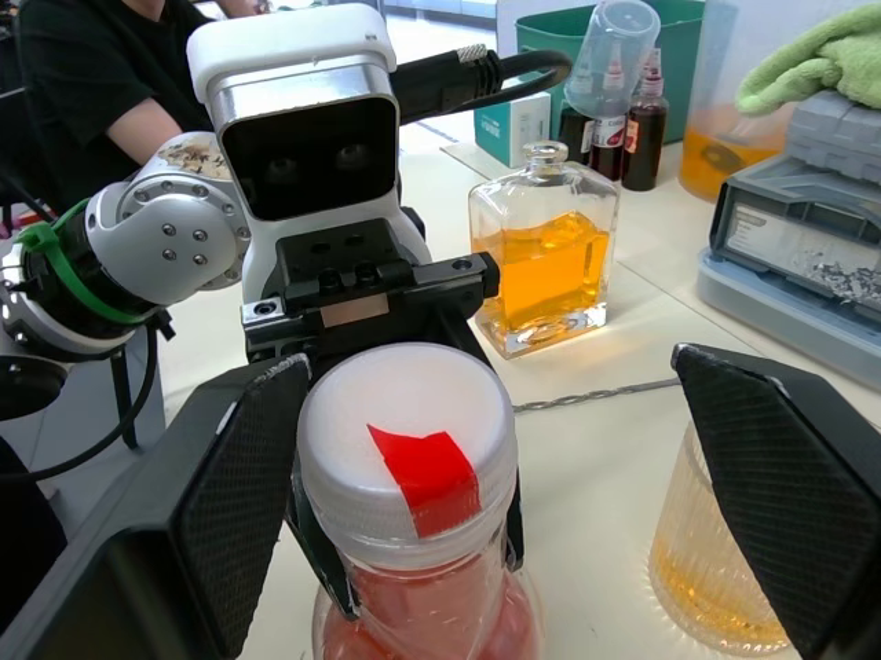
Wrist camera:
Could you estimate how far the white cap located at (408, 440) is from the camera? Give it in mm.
About 89 mm from the camera.

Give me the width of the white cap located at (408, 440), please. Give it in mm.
Around 36 mm, I'd say.

